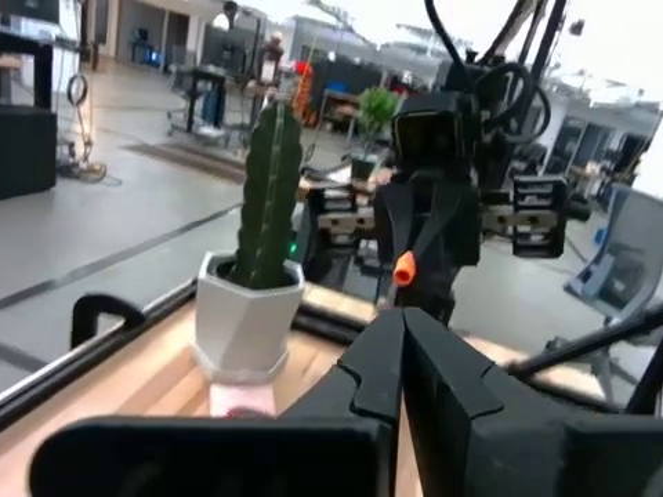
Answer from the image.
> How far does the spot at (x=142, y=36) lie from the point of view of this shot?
19 ft
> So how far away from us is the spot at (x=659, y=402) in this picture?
2 ft
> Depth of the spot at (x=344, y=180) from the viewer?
7 ft
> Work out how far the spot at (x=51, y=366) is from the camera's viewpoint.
2 ft
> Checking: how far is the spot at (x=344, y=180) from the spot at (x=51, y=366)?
5 ft
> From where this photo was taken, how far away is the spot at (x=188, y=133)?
19 ft
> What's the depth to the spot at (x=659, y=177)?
14 ft
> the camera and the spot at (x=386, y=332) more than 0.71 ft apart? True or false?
False
